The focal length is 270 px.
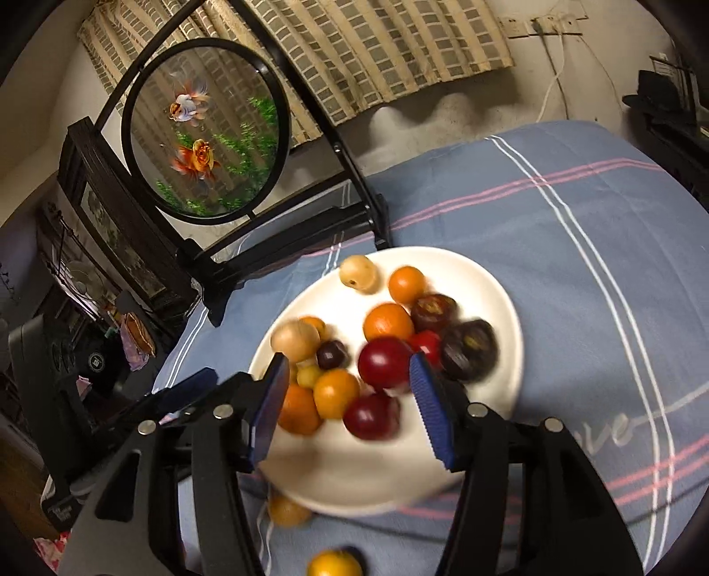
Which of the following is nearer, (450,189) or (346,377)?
(346,377)

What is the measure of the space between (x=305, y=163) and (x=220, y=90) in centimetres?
77.1

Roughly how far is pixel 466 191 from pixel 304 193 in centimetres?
22.0

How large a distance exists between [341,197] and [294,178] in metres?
0.625

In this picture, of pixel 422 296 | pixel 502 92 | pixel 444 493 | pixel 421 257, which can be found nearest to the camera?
pixel 444 493

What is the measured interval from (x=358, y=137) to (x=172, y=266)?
121.4cm

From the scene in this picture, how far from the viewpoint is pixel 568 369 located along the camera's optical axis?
0.458ft

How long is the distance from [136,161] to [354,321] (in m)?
0.446

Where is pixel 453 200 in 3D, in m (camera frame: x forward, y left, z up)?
(0.328, -0.135, 0.117)

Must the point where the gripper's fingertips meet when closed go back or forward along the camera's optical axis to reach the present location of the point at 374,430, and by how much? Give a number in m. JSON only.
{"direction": "forward", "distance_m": 0.035}

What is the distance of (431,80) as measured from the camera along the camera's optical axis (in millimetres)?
636

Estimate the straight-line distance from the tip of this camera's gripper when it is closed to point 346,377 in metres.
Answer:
0.080

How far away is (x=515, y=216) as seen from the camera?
251 millimetres

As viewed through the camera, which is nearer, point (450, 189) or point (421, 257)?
point (421, 257)

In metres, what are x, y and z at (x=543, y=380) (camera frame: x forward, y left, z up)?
(0.148, -0.134, -0.064)

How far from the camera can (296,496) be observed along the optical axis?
0.481 ft

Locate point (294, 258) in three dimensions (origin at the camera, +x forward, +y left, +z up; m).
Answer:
(0.463, 0.098, 0.053)

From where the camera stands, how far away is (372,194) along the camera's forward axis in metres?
0.353

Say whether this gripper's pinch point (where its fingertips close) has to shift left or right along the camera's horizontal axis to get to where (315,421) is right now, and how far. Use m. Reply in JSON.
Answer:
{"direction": "left", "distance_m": 0.030}

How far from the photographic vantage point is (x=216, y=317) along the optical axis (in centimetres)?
46.3

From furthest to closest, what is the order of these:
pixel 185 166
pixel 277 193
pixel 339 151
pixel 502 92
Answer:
pixel 277 193 → pixel 502 92 → pixel 185 166 → pixel 339 151

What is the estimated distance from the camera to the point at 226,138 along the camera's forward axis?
305 millimetres

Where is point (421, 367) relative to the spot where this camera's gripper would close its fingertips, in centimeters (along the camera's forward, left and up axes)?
(-2.6, -2.7, 0.5)

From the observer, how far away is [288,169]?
1.008 meters

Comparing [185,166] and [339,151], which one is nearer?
[339,151]

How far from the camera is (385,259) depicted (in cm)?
29.3

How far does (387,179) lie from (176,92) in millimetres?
393
